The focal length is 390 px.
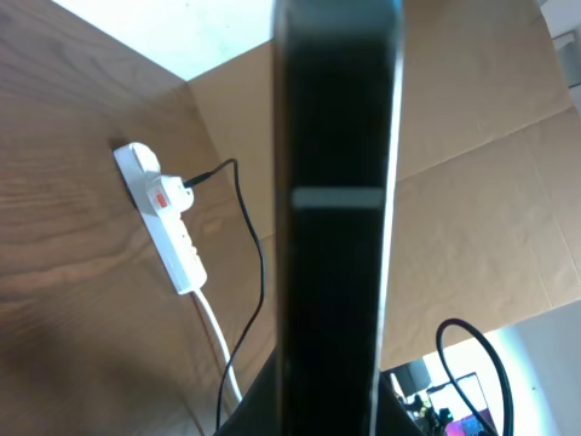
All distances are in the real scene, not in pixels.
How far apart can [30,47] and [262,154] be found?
53.1cm

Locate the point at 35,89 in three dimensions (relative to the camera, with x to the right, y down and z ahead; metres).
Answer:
(-0.262, -0.133, 0.425)

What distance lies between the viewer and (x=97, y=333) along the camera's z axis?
14.55 inches

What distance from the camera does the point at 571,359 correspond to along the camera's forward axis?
3.083 metres

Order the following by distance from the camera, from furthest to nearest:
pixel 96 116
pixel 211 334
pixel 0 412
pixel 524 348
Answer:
1. pixel 524 348
2. pixel 211 334
3. pixel 96 116
4. pixel 0 412

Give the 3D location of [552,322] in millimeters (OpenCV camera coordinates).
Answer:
(2197, 879, 3103)

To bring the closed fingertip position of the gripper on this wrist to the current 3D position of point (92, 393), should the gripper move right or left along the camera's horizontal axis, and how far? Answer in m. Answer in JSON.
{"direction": "left", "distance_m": 0.170}

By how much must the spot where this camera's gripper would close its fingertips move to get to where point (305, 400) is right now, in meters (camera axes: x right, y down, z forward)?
(-0.005, -0.007, -0.038)

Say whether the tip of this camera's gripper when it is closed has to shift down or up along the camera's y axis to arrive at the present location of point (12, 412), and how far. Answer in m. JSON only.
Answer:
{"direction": "down", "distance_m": 0.094}

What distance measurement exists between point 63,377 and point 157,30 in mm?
586

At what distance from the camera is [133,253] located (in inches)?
18.55

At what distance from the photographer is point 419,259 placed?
2.881ft

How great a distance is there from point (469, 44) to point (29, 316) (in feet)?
2.888

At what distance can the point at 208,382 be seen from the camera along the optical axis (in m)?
0.511

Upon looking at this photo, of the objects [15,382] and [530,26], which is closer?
[15,382]

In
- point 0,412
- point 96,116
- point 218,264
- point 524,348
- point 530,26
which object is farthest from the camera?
point 524,348

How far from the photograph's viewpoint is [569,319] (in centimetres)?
307.3

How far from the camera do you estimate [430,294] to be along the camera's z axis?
2.888 ft

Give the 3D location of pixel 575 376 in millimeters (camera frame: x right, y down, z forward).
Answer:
(2393, 1329, 3085)

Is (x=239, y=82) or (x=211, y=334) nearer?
(x=211, y=334)

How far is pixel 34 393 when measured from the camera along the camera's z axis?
0.291 meters

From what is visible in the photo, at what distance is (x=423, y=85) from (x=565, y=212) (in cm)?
41.7

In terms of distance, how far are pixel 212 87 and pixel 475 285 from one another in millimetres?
756

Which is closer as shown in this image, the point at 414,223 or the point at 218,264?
the point at 218,264

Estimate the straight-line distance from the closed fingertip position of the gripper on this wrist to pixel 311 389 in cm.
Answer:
4.0

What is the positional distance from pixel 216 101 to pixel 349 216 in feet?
3.094

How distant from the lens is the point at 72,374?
1.069ft
